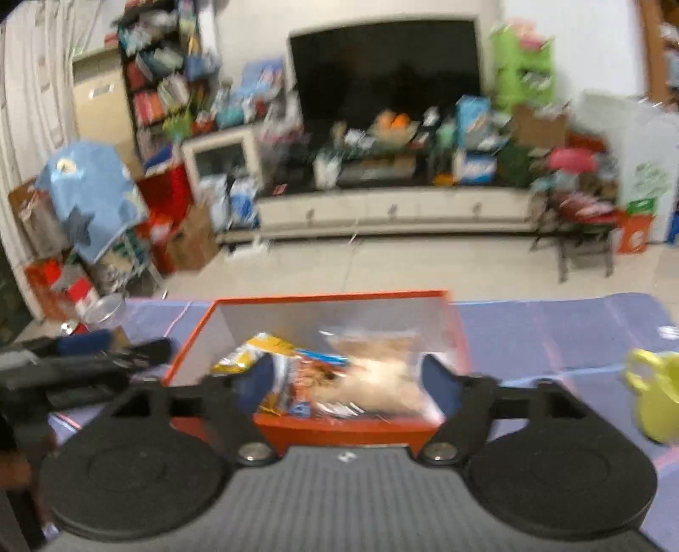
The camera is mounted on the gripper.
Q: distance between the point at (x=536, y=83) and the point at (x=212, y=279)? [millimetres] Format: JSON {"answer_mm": 2010}
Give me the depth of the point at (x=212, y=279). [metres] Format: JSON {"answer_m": 1.457}
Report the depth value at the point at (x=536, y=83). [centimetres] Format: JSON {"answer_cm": 125.1}
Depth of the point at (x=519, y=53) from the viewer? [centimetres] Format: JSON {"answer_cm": 118.4}
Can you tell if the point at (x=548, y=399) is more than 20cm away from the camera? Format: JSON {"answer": false}
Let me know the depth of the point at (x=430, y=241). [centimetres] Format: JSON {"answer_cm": 149.6}
